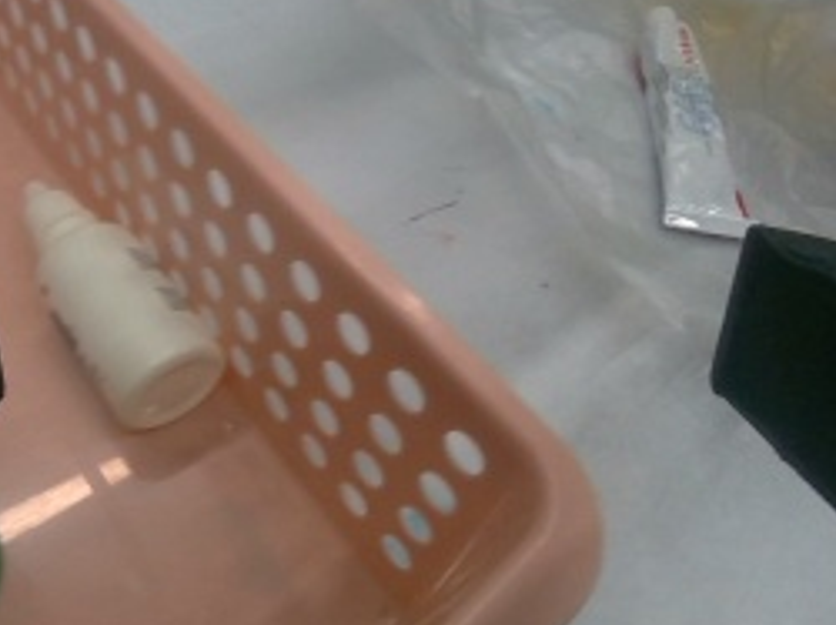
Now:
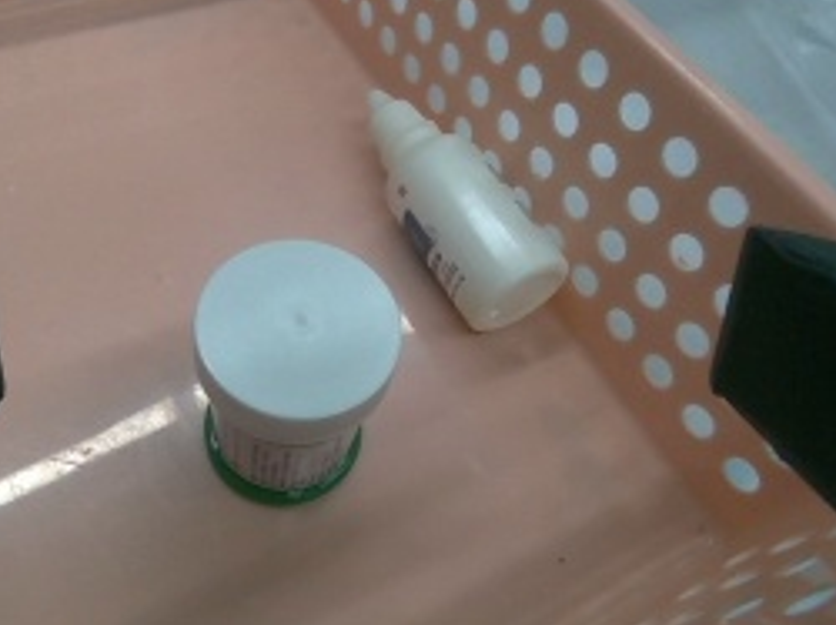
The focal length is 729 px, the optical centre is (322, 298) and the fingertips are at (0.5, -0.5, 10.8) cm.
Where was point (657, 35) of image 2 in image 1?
[230, 112]
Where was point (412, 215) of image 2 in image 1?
[57, 315]
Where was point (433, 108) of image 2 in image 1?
[96, 195]
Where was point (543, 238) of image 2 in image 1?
[181, 324]
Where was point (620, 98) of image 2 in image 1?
[207, 176]
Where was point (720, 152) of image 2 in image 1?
[285, 226]
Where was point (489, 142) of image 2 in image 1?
[142, 226]
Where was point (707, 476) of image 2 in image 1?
[374, 554]
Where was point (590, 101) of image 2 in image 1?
[190, 180]
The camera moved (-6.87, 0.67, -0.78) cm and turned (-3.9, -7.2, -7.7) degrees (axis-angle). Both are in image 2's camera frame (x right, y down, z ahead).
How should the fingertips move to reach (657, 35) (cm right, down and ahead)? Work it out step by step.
Same point in image 1: (230, 112)
Lens distortion: small
With the camera's turn undone = (230, 112) rotated by (3.9, 7.2, 7.7) degrees = (350, 55)
Shift in x = 350 − 657 = -307 px
Pixels from centre = 350 − 322 = 28 px
Depth = (focal length × move right − pixels from centre × move ahead) ÷ shift = (729 × (-6.87) − 28 × (-0.78)) ÷ (-307) = (-5008.23 − (-21.84)) ÷ (-307) = -4986.39 ÷ (-307) = 16.2 cm
Right of the camera ≈ 7.6 cm
Down from the camera ≈ -6.0 cm
From the fingertips = (right, down, depth) − fingertips = (7.6, -6.0, 16.2) − (0.5, -0.5, 10.8) = (7.1, -5.5, 5.4) cm
Would closing now pinch that exact spot? no
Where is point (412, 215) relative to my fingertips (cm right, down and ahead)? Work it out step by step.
Same point in image 1: (57, 315)
Lens distortion: small
With the camera's turn undone = (57, 315) rotated by (3.9, 7.2, 7.7) degrees = (159, 237)
Shift in x = 159 − 412 = -253 px
Pixels from centre = 159 − 322 = -163 px
Depth = (focal length × move right − pixels from centre × move ahead) ÷ shift = (729 × (-6.87) − (-163) × (-0.78)) ÷ (-253) = (-5008.23 − 127.14) ÷ (-253) = -5135.37 ÷ (-253) = 20.3 cm
Right of the camera = (x − centre x) × depth ÷ focal length = (412 − 322) × 20.3 ÷ 729 = 2.5 cm
Down from the camera = (y − centre y) × depth ÷ focal length = (215 − 298) × 20.3 ÷ 729 = -2.3 cm
From the fingertips = (right, down, depth) − fingertips = (2.5, -2.3, 20.3) − (0.5, -0.5, 10.8) = (2.0, -1.8, 9.5) cm
Would closing now pinch that exact spot? no
